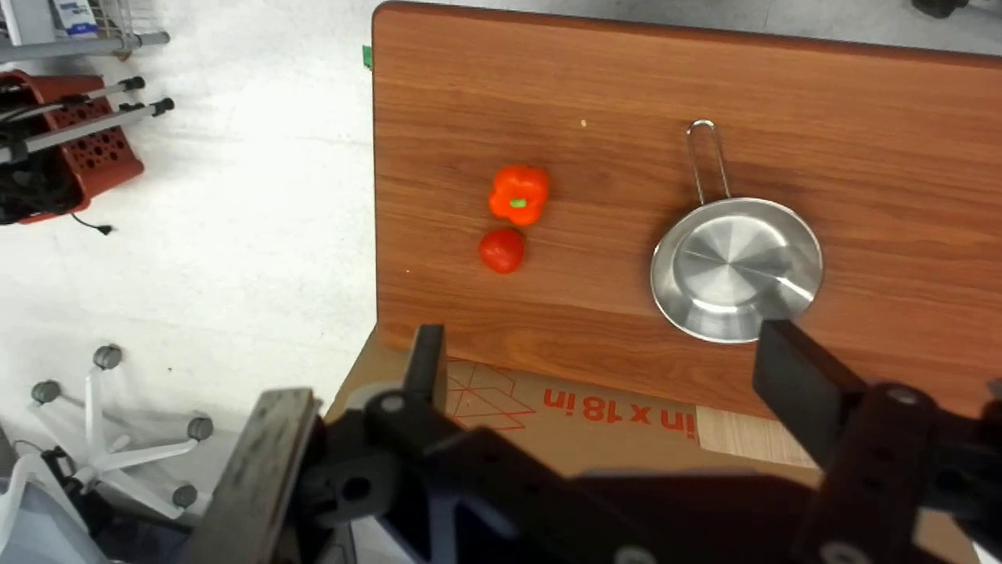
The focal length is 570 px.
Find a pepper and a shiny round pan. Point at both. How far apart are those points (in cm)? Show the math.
Pepper: pixel (520, 192), depth ≈ 45.6 cm
Shiny round pan: pixel (732, 265), depth ≈ 50.3 cm
Offset across the image ≈ 19.6 cm
Depth offset = 50.3 - 45.6 = 4.7 cm
Distance = √(offset across the image² + depth offset²) = √(19.6² + 4.7²) = 20.2 cm
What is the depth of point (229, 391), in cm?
181.8
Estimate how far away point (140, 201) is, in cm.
153.1
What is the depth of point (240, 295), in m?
1.61
